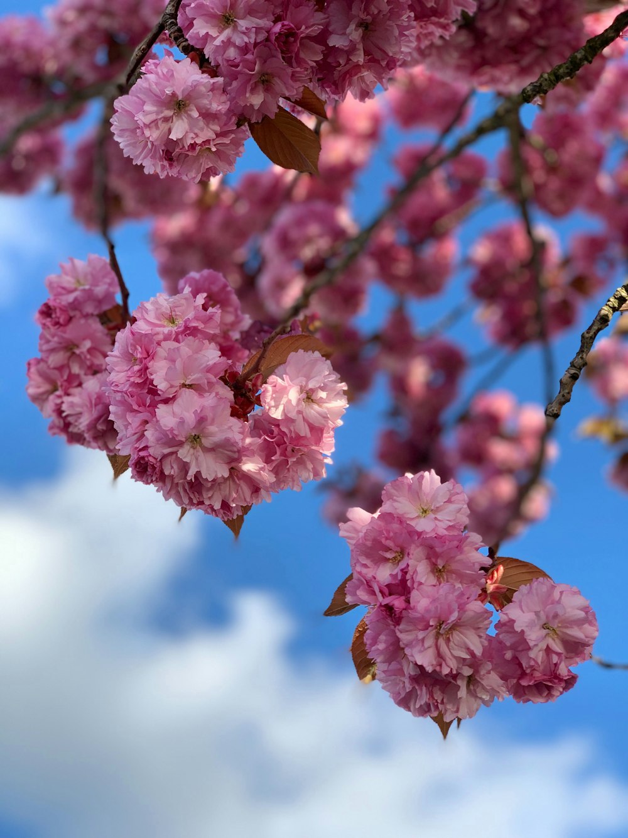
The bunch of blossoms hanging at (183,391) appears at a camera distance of 61.3 cm.
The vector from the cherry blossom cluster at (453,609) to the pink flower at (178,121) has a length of 28.4 cm.
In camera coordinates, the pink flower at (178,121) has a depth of 63.5 cm.
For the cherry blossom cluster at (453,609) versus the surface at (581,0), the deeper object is the surface at (581,0).
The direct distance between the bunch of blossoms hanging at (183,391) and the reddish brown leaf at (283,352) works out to 6.6 cm.
